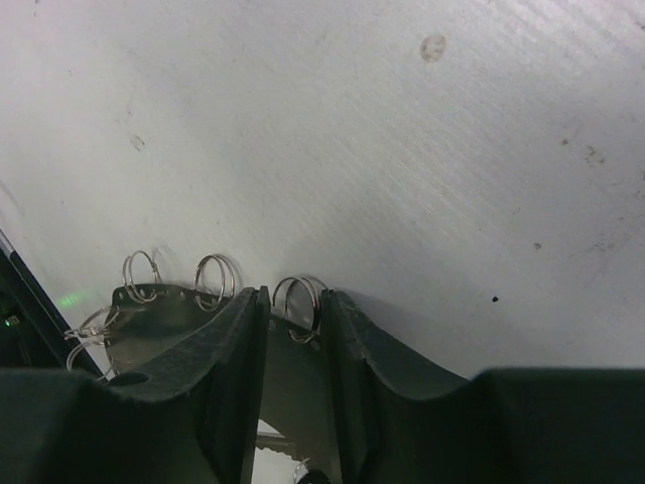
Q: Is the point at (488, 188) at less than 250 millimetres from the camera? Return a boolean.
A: True
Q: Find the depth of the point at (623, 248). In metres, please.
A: It's 0.107 metres away.
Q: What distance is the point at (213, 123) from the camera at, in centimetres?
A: It's 15.9 centimetres away.
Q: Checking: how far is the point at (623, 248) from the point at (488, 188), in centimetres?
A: Somewhere around 3.4 centimetres.
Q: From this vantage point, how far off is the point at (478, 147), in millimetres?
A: The point at (478, 147) sits about 117 millimetres away.
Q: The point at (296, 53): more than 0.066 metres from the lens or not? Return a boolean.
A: True
